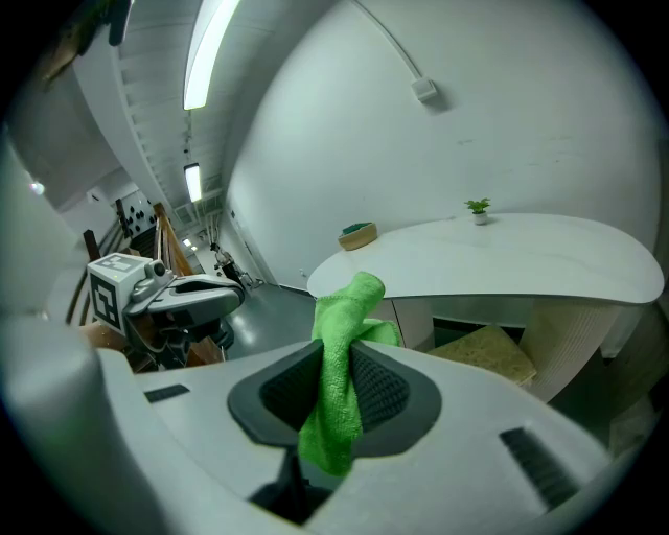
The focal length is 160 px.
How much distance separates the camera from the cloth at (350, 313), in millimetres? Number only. 110
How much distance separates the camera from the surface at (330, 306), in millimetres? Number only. 119
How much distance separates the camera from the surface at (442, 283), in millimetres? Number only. 319
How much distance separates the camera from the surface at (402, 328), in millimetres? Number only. 562
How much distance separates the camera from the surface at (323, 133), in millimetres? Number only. 827
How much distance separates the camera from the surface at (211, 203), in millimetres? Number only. 3176
